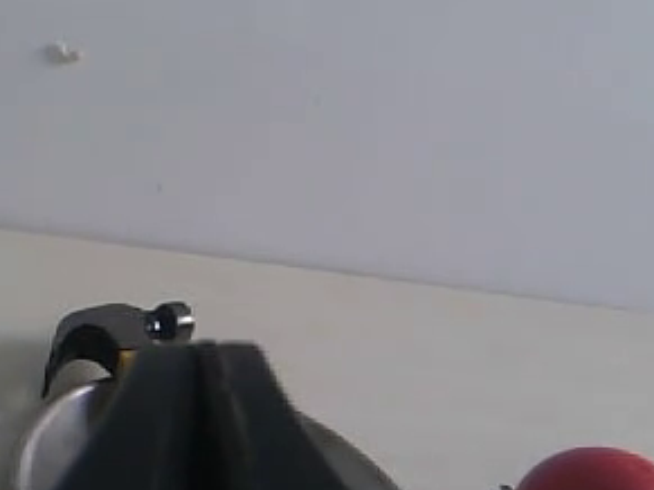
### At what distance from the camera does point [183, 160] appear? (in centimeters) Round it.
Roughly 74 cm

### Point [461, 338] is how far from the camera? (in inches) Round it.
Roughly 31 in

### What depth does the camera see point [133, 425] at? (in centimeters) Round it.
Roughly 10 cm

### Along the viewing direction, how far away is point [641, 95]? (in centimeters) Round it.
Roughly 83 cm

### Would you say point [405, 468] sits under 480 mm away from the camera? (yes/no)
No

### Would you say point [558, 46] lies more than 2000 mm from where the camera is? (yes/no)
No

